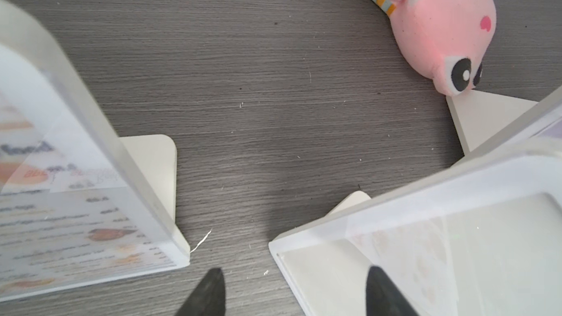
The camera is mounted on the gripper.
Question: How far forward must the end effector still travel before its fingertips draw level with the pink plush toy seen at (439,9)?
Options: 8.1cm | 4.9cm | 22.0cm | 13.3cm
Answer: 22.0cm

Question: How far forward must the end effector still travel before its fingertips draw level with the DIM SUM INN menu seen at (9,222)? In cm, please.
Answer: 1.7cm

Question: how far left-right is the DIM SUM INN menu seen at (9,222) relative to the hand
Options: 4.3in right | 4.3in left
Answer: 4.3in left

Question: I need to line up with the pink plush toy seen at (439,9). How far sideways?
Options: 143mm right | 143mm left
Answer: 143mm right

